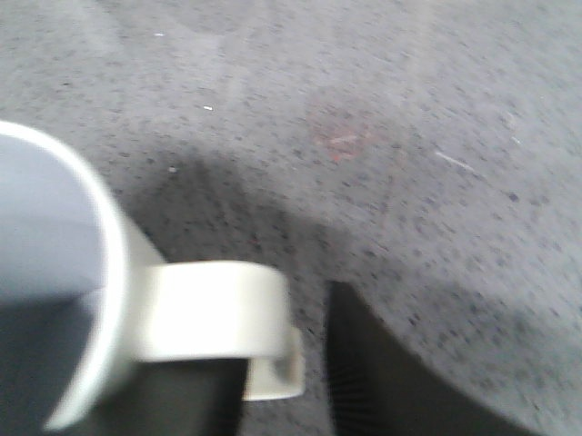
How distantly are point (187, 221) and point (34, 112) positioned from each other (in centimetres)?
11.7

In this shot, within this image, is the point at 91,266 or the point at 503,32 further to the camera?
the point at 503,32

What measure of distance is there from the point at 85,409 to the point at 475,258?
16.3 cm

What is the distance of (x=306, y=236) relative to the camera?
0.20 metres

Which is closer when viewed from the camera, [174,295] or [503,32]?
[174,295]

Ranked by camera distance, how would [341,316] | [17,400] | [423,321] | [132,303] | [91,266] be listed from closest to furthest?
[132,303] → [341,316] → [17,400] → [91,266] → [423,321]

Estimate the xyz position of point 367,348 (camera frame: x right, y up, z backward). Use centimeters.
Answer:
(1.4, -2.6, -8.1)

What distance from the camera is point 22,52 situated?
0.885 feet

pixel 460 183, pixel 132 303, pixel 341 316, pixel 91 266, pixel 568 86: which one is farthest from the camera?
pixel 568 86

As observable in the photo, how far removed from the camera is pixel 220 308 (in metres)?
0.07

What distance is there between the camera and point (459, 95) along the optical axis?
0.748 ft

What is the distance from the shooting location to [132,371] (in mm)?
73

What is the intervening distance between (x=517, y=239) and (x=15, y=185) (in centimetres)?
18.1

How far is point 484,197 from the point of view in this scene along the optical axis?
0.653 feet

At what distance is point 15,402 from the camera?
12.3 centimetres

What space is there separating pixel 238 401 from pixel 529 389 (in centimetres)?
12.1

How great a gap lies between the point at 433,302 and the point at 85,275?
0.13 metres

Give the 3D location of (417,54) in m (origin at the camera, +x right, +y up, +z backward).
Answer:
(0.071, 0.083, -0.245)

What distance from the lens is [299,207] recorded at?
20.4 cm

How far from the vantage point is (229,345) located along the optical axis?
72 mm

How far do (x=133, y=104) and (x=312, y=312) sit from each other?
0.15 metres

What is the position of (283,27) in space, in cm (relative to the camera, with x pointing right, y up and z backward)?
(-0.3, 10.6, -26.5)
